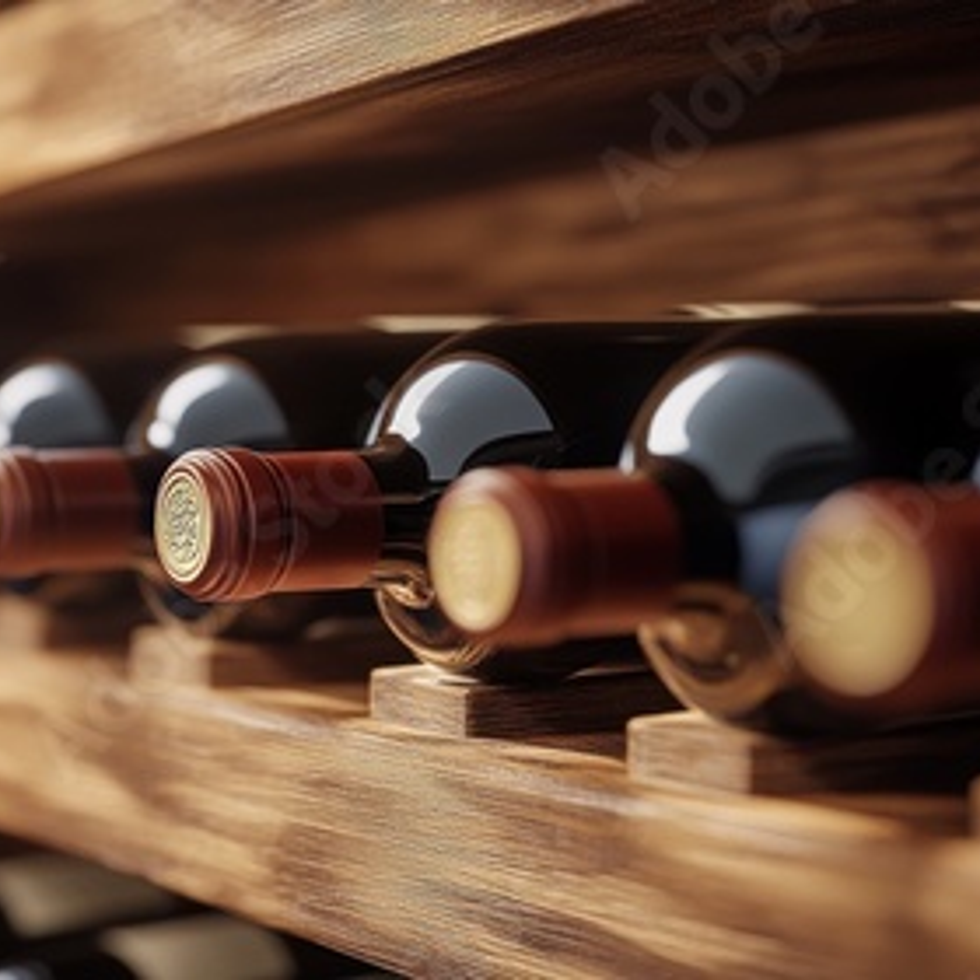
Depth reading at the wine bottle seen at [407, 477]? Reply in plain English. It's 67.4 centimeters away.
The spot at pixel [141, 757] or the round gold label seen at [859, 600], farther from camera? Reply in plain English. Farther: the spot at pixel [141, 757]
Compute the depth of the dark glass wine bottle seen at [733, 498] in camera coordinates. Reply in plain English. 59.2 centimeters.
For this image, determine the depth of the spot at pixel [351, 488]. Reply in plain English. It's 65.8 centimeters away.
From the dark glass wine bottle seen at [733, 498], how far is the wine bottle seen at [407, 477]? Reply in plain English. 10.0 centimeters or so.
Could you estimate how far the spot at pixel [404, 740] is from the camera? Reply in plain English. I'd say 68.0 centimeters.
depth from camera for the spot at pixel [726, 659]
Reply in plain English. About 60.1 centimeters.
